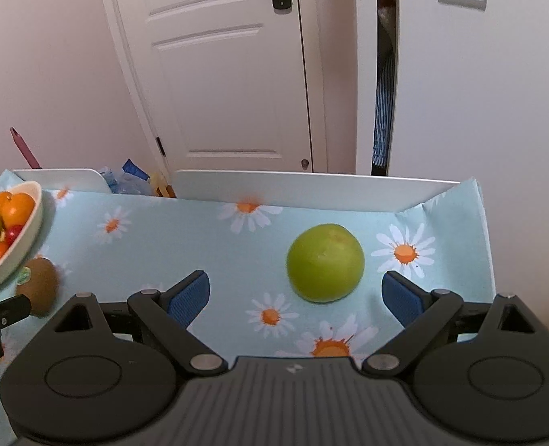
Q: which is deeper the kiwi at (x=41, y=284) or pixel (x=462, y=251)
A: The kiwi at (x=41, y=284)
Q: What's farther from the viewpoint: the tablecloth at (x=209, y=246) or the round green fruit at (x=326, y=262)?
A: The tablecloth
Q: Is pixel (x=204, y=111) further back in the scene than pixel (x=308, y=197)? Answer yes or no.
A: Yes
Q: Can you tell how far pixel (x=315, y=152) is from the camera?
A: Roughly 128.5 centimetres
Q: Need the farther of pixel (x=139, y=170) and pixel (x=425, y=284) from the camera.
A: Pixel (x=139, y=170)
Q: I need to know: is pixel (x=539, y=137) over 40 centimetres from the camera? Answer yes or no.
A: No
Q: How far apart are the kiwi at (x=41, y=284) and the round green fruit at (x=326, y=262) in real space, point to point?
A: Roughly 25.9 centimetres
